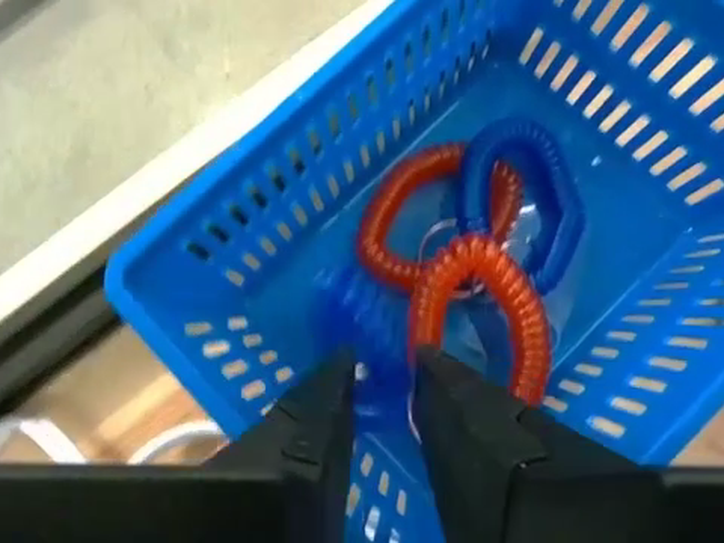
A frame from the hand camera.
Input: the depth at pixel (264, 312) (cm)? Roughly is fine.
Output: Looks like 16 cm.
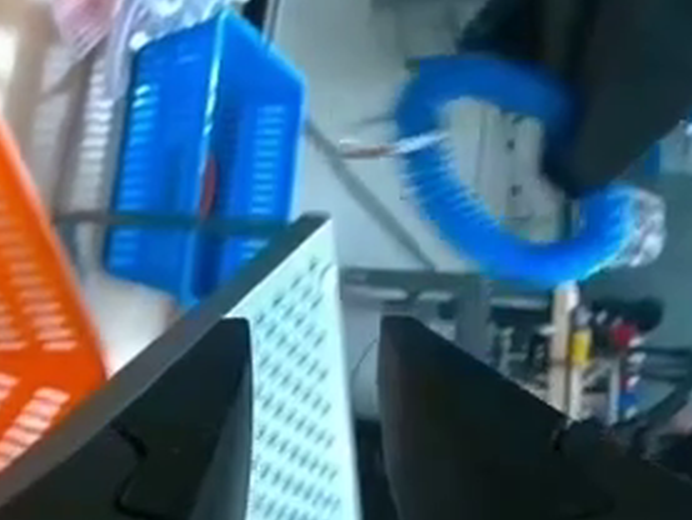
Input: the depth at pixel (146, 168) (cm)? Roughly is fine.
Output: Looks like 41 cm.
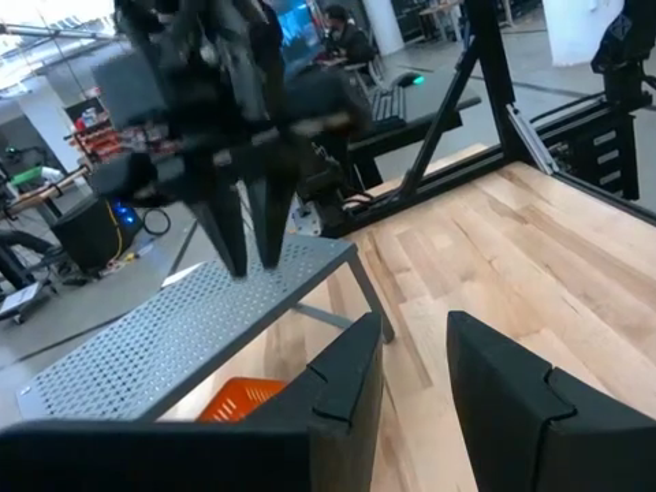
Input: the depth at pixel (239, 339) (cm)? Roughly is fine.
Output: Looks like 39 cm.
